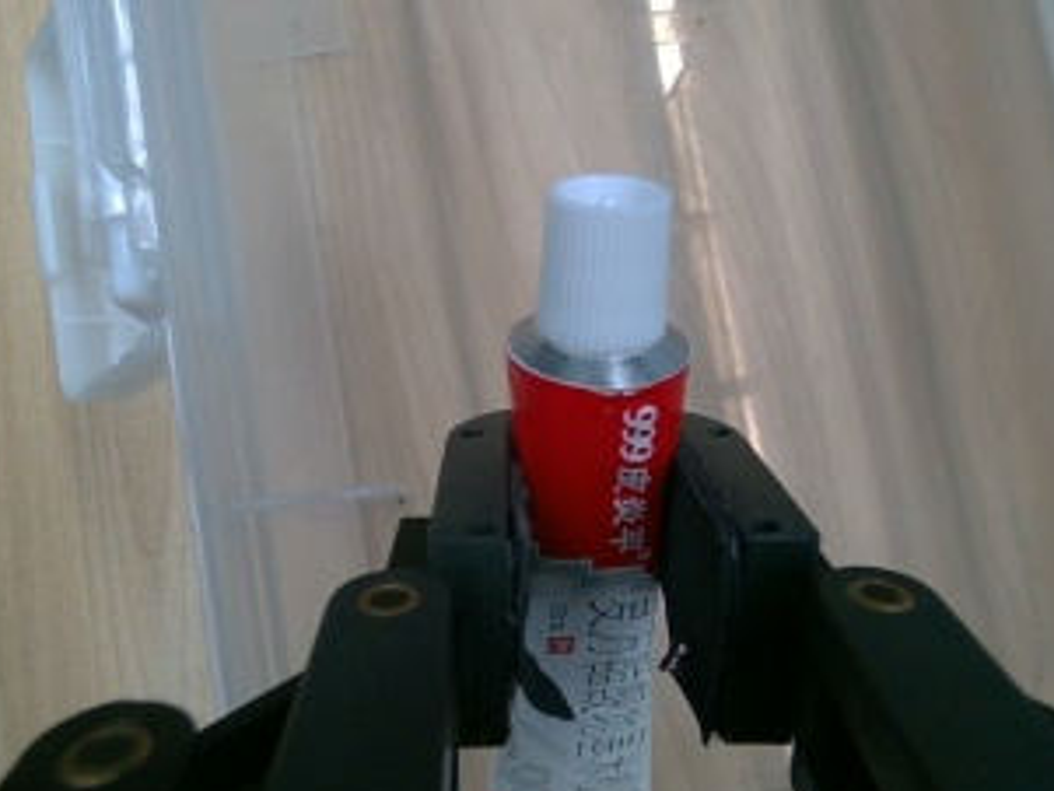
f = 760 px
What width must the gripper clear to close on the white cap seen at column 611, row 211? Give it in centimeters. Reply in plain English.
The estimated width of the white cap seen at column 611, row 211 is 1.4 cm.
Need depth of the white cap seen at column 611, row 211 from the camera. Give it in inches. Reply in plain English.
The depth of the white cap seen at column 611, row 211 is 3.2 in.
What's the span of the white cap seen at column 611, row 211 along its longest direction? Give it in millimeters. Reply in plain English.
Tip to tip, the white cap seen at column 611, row 211 measures about 19 mm.
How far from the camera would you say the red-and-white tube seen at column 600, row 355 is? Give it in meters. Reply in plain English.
The depth of the red-and-white tube seen at column 600, row 355 is 0.086 m.
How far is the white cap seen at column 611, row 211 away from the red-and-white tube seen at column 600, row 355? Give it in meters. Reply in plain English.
The white cap seen at column 611, row 211 and the red-and-white tube seen at column 600, row 355 sit about 0.016 m from each other.
